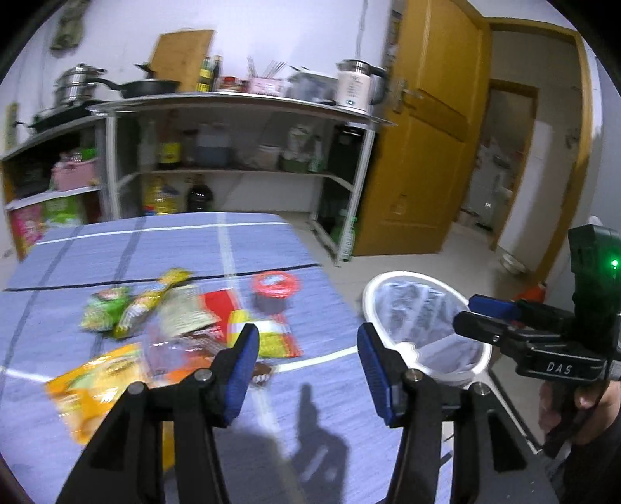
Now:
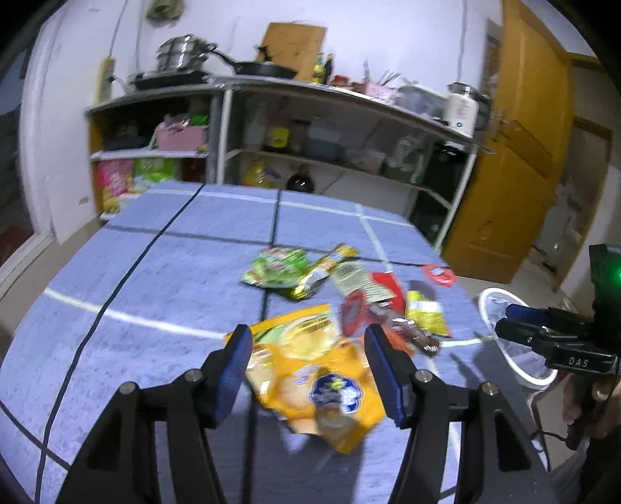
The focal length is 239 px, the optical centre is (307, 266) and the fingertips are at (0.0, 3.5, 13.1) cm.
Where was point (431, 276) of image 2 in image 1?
[260, 288]
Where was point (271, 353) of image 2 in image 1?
[80, 397]
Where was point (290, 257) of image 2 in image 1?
[116, 297]
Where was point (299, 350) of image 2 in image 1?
[106, 393]
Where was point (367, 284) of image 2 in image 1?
[186, 312]
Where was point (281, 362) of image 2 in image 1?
[91, 405]
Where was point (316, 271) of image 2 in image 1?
[130, 308]
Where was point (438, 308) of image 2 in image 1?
[273, 327]
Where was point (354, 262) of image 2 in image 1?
[188, 285]
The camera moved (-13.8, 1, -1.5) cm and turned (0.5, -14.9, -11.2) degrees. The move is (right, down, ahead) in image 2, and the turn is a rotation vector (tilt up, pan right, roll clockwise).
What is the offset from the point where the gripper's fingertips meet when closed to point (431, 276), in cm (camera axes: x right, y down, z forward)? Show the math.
In image 1: (260, 288)
Lens distortion: too large to triangulate
Estimated depth ≈ 26.0 cm
Right of the camera ≈ 14.9 cm
Down from the camera ≈ 1.3 cm
Offset = (right, down, depth) − fingertips = (14.9, 1.3, 26.0) − (0.0, 3.5, 13.1) = (14.9, -2.2, 12.9) cm
If I closed now, would that point be between the fingertips? no
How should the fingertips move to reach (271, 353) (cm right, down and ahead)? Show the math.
In image 1: (80, 397)
Lens distortion: too large to triangulate
Estimated depth ≈ 15.4 cm
Right of the camera ≈ -2.4 cm
Down from the camera ≈ 6.0 cm
Offset = (right, down, depth) − fingertips = (-2.4, 6.0, 15.4) − (0.0, 3.5, 13.1) = (-2.4, 2.5, 2.3) cm
If I closed now, would that point be between the fingertips? no
